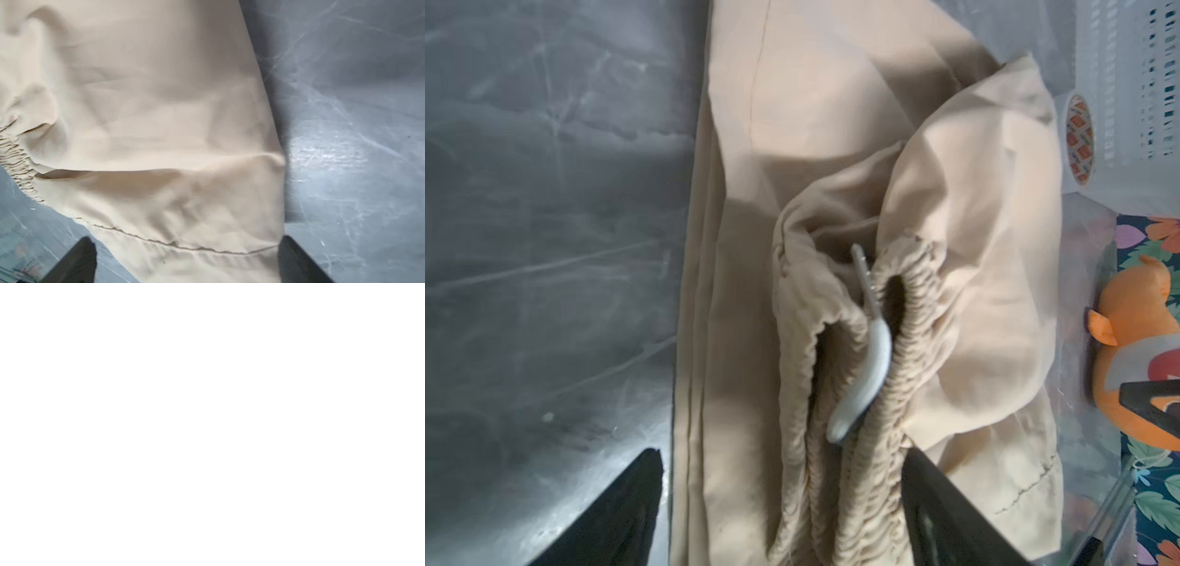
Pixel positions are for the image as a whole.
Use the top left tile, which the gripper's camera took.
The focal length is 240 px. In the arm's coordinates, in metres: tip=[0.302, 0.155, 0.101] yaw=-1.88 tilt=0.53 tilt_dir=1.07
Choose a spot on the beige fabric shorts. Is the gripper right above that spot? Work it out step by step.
Beige fabric shorts: at (121, 70)
Spot straight below the gripper: (228, 171)
Error right in the picture ~ -0.055 m
Error up in the picture ~ 0.054 m
Picture right, in the arm's axes = (cos(yaw), sin(yaw)) = (cos(-1.88), sin(-1.88)) = (-0.304, -0.953)
Picture up, in the arm's axes = (-sin(yaw), cos(yaw)) = (0.953, -0.304)
Move = error right * picture right + error up * picture up = -0.055 * (-0.304, -0.953) + 0.054 * (0.953, -0.304) = (0.068, 0.036) m
New position = tip + move = (0.302, 0.155) + (0.068, 0.036) = (0.370, 0.191) m
Length of the move = sqrt(0.068**2 + 0.036**2) = 0.077 m
Lined up (within 0.02 m)? 0.077 >= 0.02, so no
